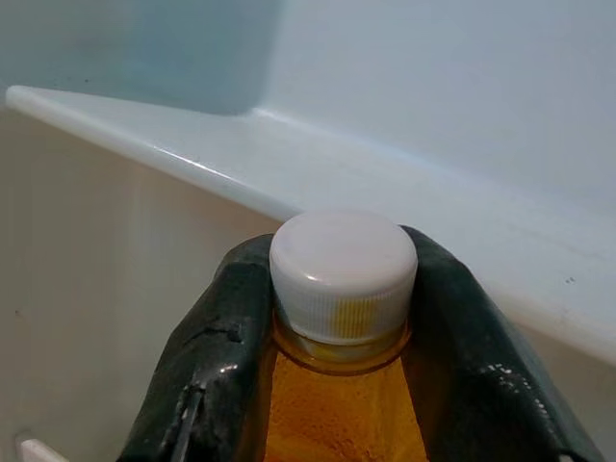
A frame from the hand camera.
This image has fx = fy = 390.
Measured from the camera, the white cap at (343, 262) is 7.0 cm away.
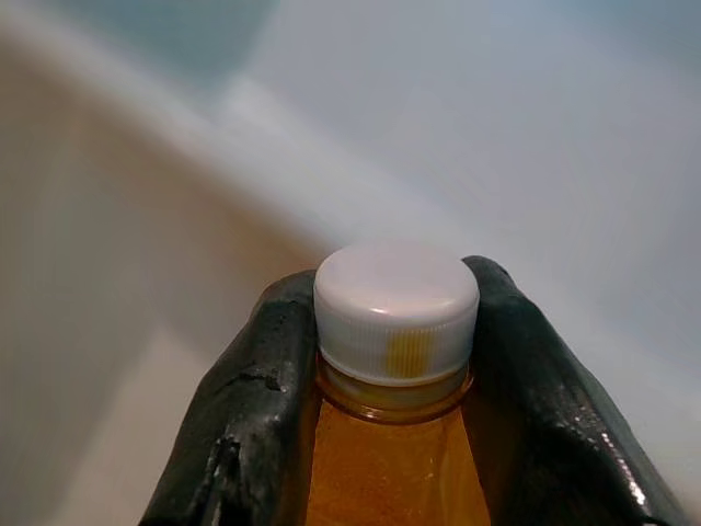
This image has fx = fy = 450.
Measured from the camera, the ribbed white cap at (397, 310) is 6.8 cm away.
